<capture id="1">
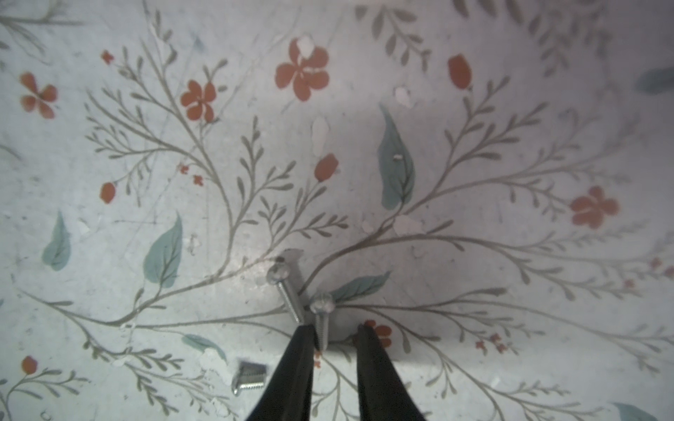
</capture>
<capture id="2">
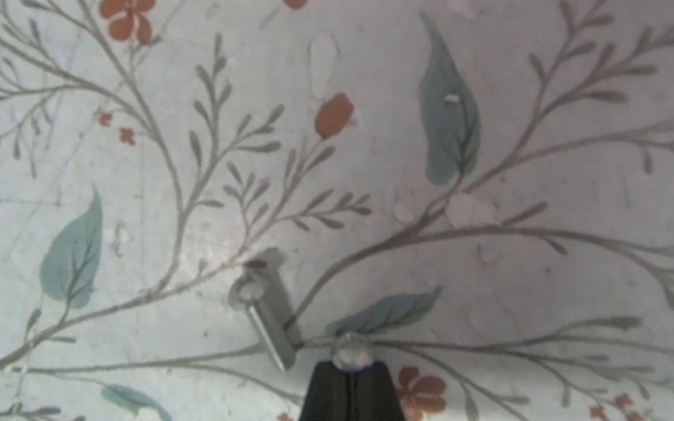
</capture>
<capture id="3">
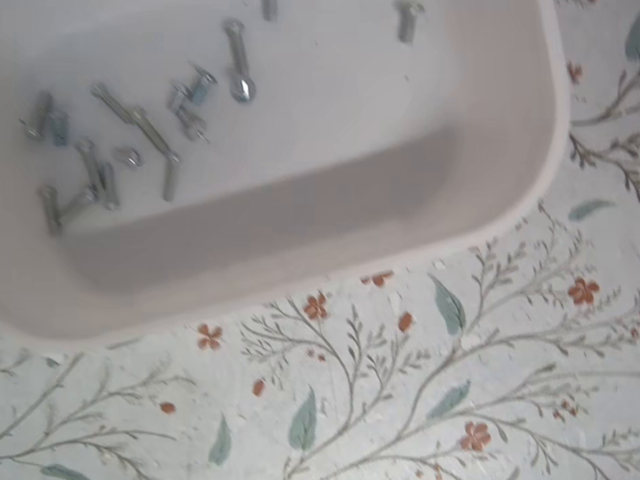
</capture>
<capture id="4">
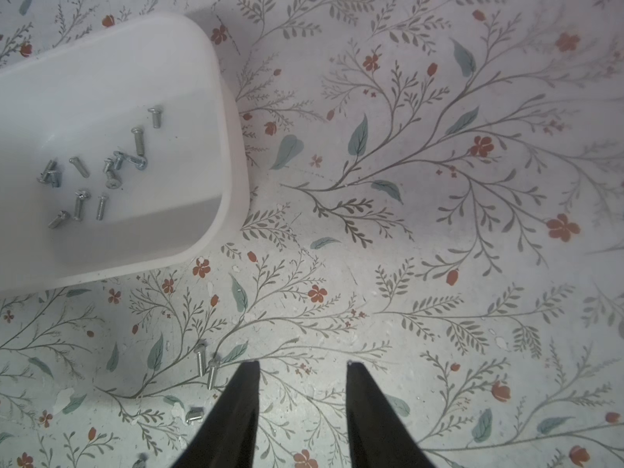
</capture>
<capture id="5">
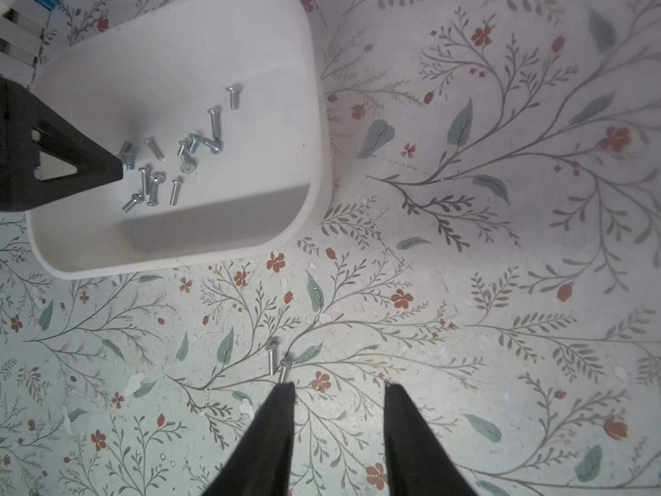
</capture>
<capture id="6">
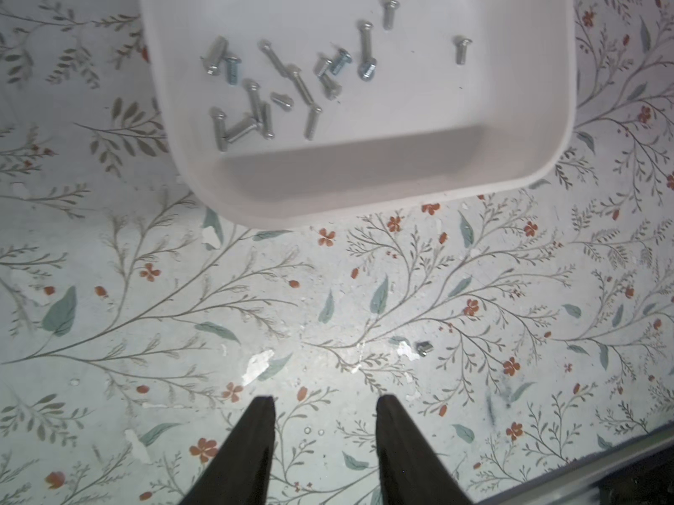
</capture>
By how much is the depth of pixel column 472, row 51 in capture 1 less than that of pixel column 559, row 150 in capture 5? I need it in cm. 10.5 centimeters
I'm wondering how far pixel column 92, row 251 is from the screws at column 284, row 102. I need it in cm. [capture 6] 15.9 centimeters
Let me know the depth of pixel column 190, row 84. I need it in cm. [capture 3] 22.8 centimeters
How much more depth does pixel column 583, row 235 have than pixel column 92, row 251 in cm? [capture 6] 8.4 centimeters
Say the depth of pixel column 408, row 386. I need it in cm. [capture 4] 20.2 centimeters
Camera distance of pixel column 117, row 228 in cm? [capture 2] 10.2 centimeters
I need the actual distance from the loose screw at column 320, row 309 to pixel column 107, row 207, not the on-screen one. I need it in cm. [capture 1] 9.1 centimeters
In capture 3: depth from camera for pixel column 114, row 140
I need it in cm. 22.5 centimeters
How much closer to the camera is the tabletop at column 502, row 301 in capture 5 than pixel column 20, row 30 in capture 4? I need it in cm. 8.7 centimeters
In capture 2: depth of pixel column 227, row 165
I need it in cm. 9.3 centimeters
